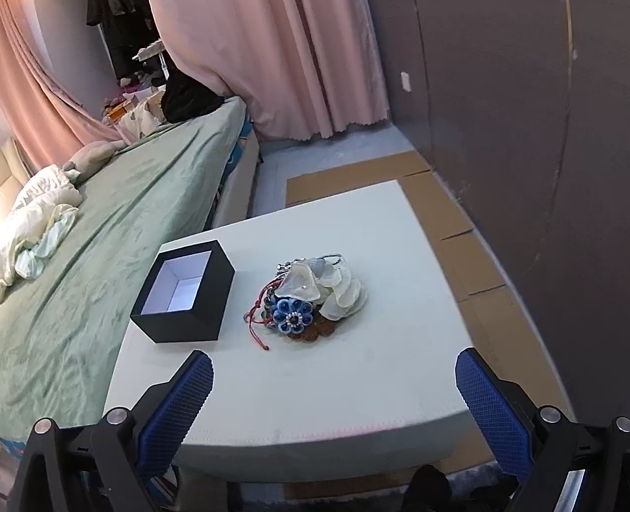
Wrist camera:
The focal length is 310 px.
Point (496, 326) is how far from the camera (millimetres)? Reply in plain English. Answer: Along the camera's viewing axis, point (496, 326) is 686 millimeters out.
Report the depth value at point (560, 98). (in millimetres) Reply in plain English. Answer: The distance between the lens and point (560, 98) is 361 millimeters.
Point (410, 354) — depth (millimetres)? Reply in plain English. Answer: The distance between the camera and point (410, 354) comes out to 260 millimeters.
Say which is nearer to the lens: point (117, 251) or point (126, 206). Reply in plain English. Answer: Weighing point (117, 251) against point (126, 206) for camera distance, the nearer is point (117, 251).
